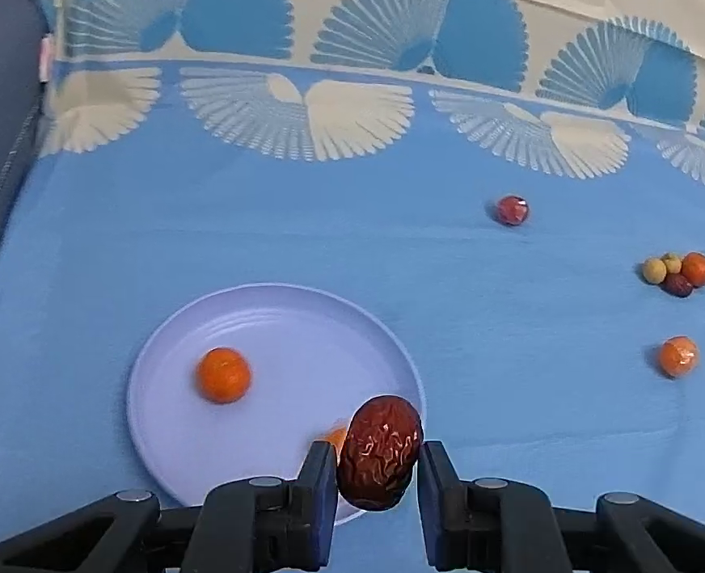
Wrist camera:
The distance from the camera to the wrapped orange fruit at (677, 356) comes out to 0.47 meters.
Out of the pale purple plate at (172, 409) and the lone red fruit at (512, 211), the one further from the camera is the lone red fruit.
The camera sees the mandarin at (225, 374) at a depth of 0.40 meters.
By my estimate, the wrinkled red date at (380, 453) is 0.15 meters from the camera.
The distance between the lens and the spot at pixel (54, 68) is 0.59 meters.
The estimated depth of the spot at pixel (186, 477) from the camera is 0.36 meters.
